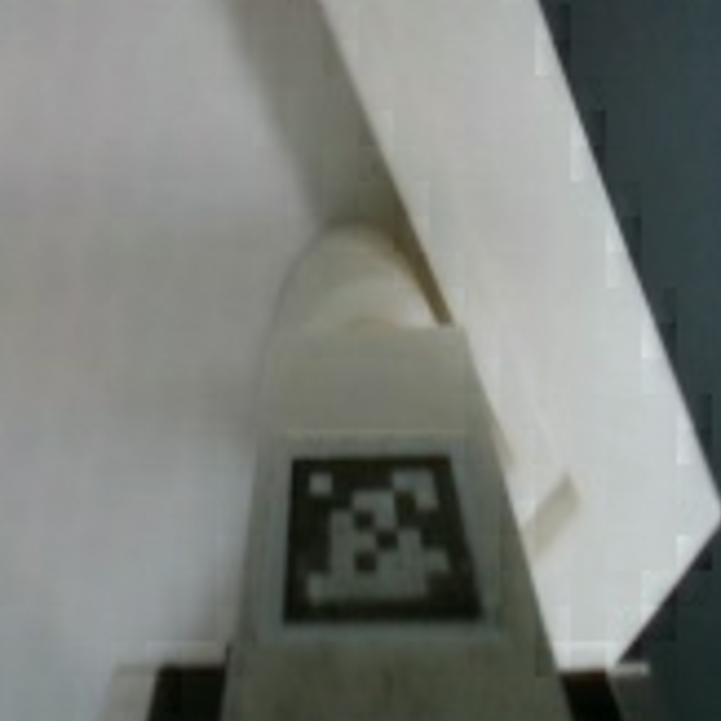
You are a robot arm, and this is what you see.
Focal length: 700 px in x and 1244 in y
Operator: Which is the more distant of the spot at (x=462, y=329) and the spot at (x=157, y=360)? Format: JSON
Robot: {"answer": "spot at (x=157, y=360)"}
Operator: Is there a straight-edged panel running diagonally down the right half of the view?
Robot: Yes, a pale straight-edged panel slants down the right side.
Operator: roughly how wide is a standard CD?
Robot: A standard CD is about 12 cm across.
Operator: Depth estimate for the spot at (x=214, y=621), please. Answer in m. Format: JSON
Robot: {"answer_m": 0.148}
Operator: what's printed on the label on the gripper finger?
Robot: square black-and-white fiducial marker
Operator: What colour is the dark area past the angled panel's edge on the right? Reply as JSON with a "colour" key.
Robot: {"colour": "dark blue-grey"}
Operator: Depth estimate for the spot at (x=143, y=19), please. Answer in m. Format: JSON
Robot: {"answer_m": 0.126}
